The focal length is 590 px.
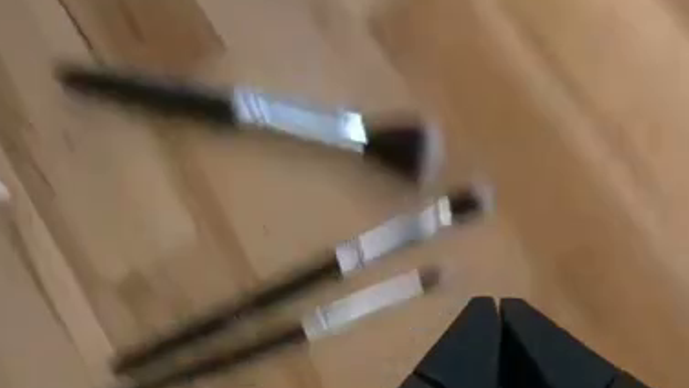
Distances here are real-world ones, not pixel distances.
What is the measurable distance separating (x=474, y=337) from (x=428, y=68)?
0.14 m

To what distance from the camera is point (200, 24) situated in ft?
0.76

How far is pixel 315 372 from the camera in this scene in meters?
0.19

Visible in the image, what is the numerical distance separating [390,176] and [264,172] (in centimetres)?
4.4

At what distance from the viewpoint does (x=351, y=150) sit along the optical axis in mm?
207

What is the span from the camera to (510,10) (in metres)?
0.21

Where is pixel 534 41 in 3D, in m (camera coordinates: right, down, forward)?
(0.066, -0.054, 0.201)

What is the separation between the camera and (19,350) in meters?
0.22

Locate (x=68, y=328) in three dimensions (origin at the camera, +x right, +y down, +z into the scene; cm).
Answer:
(-9.1, 4.6, 21.6)

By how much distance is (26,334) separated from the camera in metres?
0.22

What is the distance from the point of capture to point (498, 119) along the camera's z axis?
19.8 cm

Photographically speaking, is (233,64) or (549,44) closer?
(549,44)

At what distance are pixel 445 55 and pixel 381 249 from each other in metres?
0.07

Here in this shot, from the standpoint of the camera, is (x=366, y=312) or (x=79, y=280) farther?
(x=79, y=280)

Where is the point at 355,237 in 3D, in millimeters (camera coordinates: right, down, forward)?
(4, 14, 200)

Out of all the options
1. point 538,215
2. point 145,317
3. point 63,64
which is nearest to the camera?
point 538,215

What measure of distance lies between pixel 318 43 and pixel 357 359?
0.11 metres

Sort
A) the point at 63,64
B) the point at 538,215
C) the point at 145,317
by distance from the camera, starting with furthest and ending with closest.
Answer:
1. the point at 63,64
2. the point at 145,317
3. the point at 538,215

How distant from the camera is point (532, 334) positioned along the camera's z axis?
8.4 cm

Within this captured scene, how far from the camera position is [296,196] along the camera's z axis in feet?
0.68

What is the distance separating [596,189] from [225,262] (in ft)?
0.41

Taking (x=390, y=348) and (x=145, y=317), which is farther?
(x=145, y=317)

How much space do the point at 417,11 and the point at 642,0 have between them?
79 millimetres
